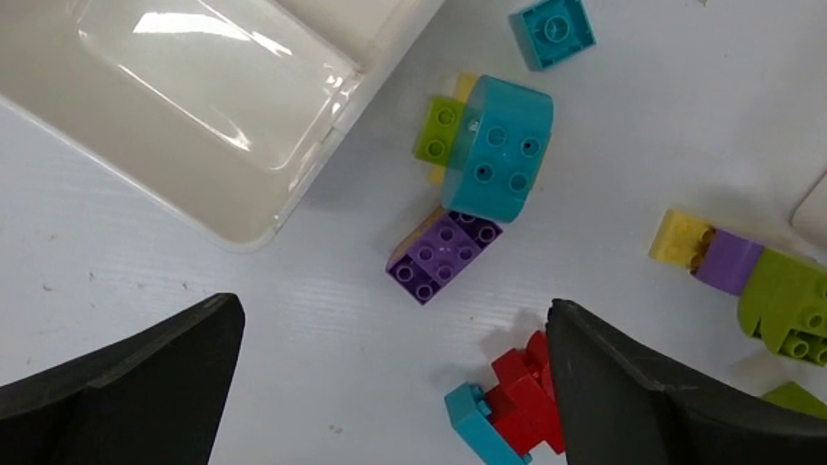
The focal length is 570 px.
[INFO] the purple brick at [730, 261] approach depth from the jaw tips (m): 0.112
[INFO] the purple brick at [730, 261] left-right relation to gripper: right
